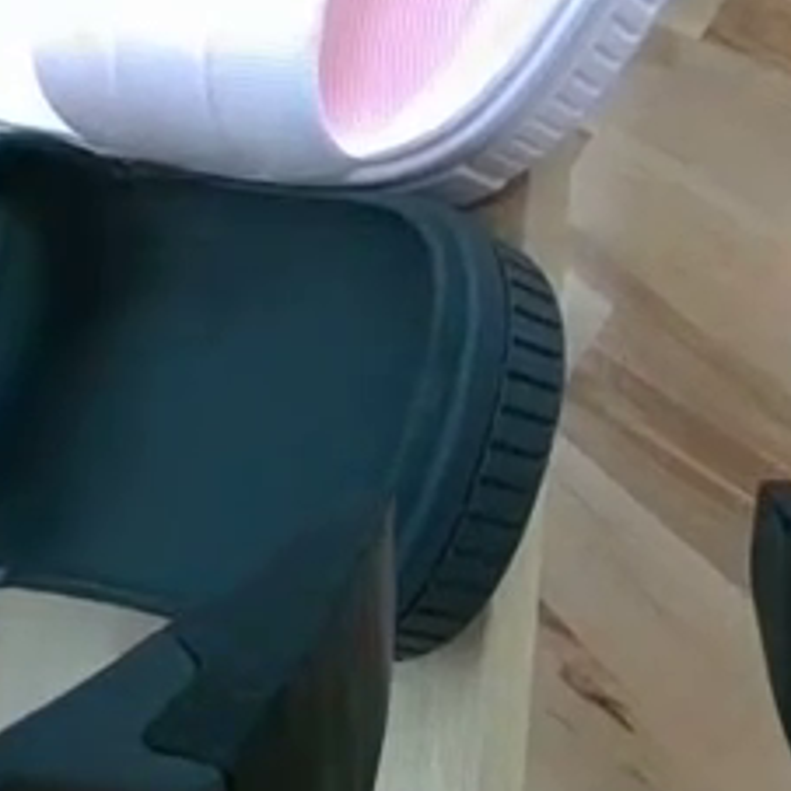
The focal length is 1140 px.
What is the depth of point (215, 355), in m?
0.21
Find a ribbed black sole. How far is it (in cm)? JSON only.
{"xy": [516, 453], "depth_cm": 16.3}
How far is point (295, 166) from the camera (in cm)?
19.5
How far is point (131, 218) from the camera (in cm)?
24.1
